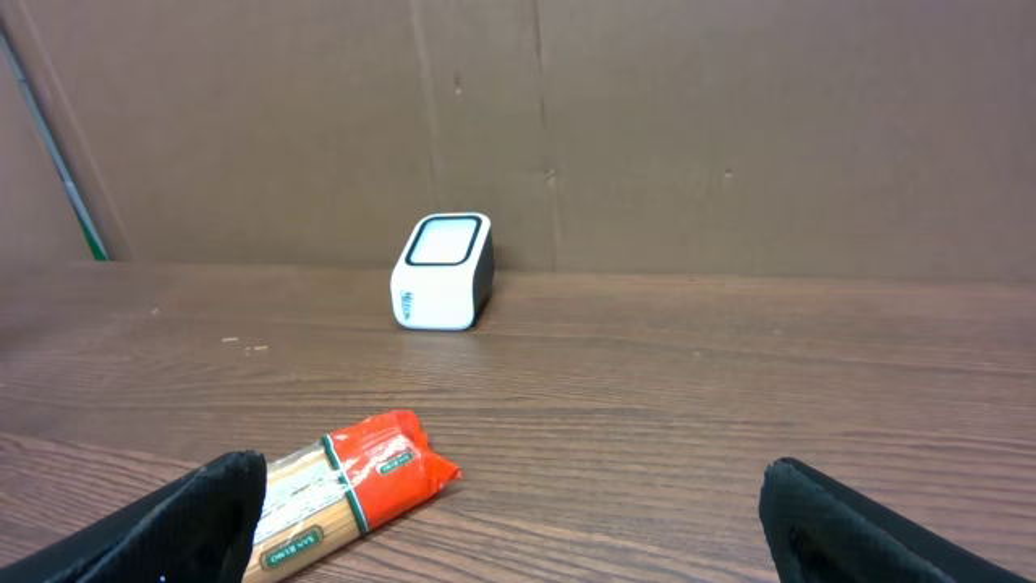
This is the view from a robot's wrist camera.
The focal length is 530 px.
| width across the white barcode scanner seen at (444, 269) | 4 inches |
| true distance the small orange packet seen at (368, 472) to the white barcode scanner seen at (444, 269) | 10 inches |
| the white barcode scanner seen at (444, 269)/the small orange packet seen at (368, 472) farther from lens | the white barcode scanner |
